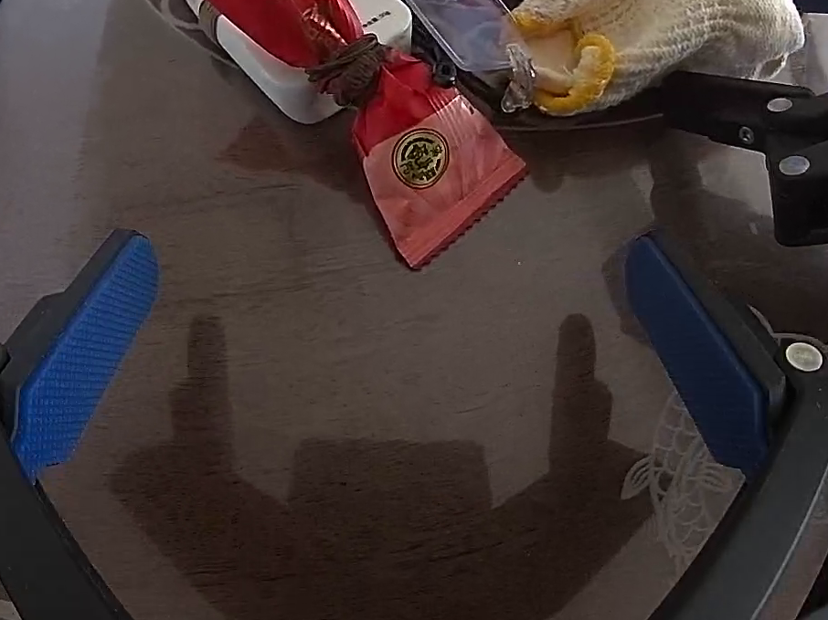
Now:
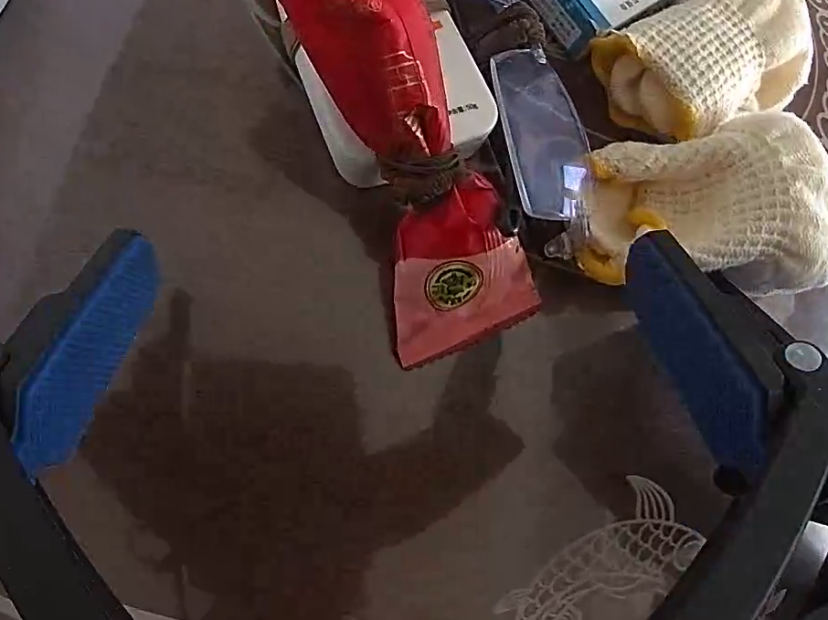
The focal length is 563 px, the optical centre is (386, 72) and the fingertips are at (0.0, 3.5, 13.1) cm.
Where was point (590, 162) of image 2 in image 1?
[512, 18]
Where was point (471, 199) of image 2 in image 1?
[402, 72]
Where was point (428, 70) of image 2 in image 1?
out of view
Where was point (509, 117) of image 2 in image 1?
[419, 4]
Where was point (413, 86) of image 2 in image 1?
out of view
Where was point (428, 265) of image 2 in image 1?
[387, 146]
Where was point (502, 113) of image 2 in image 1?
[411, 5]
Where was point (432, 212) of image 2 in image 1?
[373, 99]
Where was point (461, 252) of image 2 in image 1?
[411, 121]
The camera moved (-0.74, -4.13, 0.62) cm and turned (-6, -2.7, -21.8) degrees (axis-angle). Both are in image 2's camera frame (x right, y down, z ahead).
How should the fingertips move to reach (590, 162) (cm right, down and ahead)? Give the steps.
Match in image 1: (512, 18)
Lens distortion: small
With the camera's turn undone = (512, 18) rotated by (6, 2.7, 21.8) degrees = (564, 15)
Shift in y = 15 - 162 = -147 px
Pixels from centre = 15 - 72 = -57 px
Depth = (focal length * move down - pixels from centre * move ahead) / shift = (563 * (-4.13) - (-57) * 0.62) / (-147) = (-2325.19 - (-35.34)) / (-147) = -2289.85 / (-147) = 15.6 cm
Right of the camera ~ 6.0 cm
Down from the camera ~ 2.6 cm
Offset = (right, down, depth) - fingertips = (6.0, 2.6, 15.6) - (0.0, 3.5, 13.1) = (6.0, -0.9, 2.5) cm
Is that point where the fingertips would close? no
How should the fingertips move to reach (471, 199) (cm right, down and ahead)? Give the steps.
Match in image 1: (402, 72)
Lens distortion: small
With the camera's turn undone = (402, 72) rotated by (6, 2.7, 21.8) degrees = (438, 25)
Shift in y = 25 - 199 = -174 px
Pixels from centre = 25 - 72 = -47 px
Depth = (focal length * move down - pixels from centre * move ahead) / shift = (563 * (-4.13) - (-47) * 0.62) / (-174) = (-2325.19 - (-29.14)) / (-174) = -2296.05 / (-174) = 13.2 cm
Right of the camera = (x - centre x) * depth / focal length = (471 - 386) * 13.2 / 563 = 2.0 cm
Down from the camera = (y - centre y) * depth / focal length = (199 - 72) * 13.2 / 563 = 3.0 cm
Offset = (right, down, depth) - fingertips = (2.0, 3.0, 13.2) - (0.0, 3.5, 13.1) = (2.0, -0.5, 0.1) cm
Is that point where the fingertips would close? maybe
